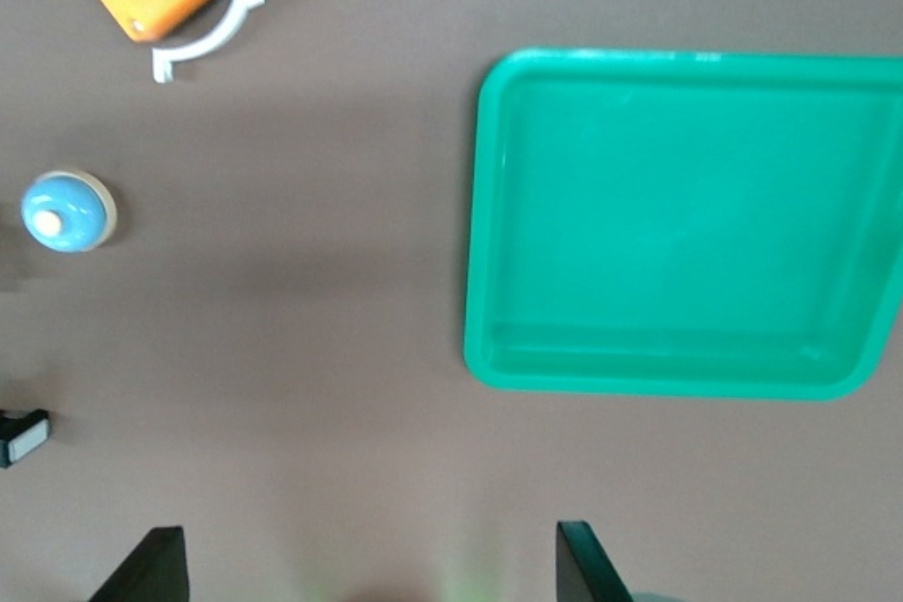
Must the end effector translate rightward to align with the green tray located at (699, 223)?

yes

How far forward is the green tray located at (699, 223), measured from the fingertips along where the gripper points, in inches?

I'd say 13.1 inches.

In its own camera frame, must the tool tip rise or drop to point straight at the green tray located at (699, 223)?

The answer is up.

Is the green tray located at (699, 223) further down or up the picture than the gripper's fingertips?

In the picture, the green tray located at (699, 223) appears further up.

